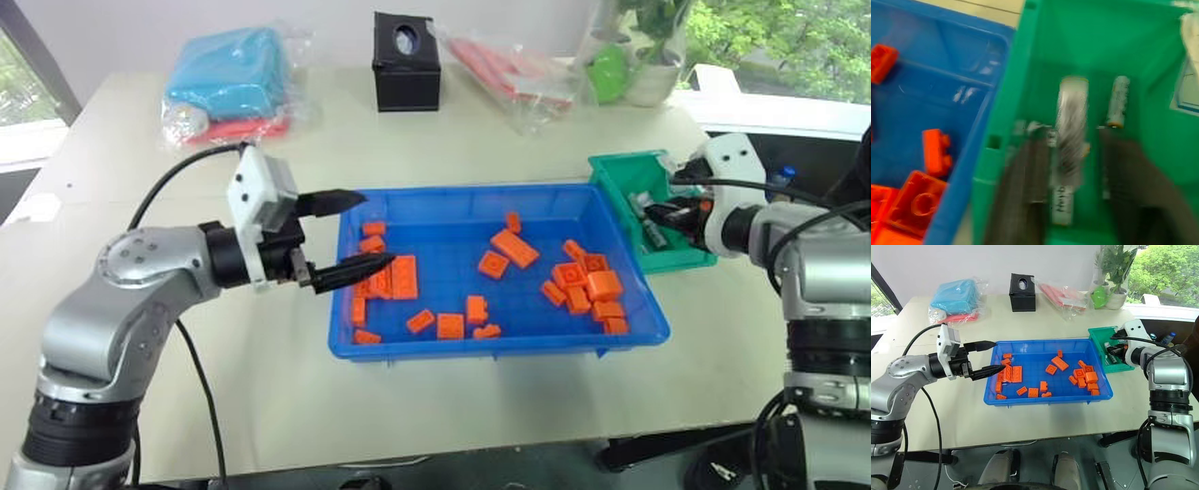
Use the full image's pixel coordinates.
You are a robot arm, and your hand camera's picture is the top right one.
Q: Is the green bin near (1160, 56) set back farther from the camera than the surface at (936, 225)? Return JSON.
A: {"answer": true}
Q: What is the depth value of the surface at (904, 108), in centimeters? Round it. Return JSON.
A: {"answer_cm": 20}
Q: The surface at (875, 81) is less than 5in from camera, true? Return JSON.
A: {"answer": false}
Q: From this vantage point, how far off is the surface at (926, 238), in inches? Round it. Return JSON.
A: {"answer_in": 4}
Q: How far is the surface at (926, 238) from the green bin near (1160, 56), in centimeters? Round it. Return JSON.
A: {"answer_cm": 21}
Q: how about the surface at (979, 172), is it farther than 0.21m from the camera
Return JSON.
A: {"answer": false}
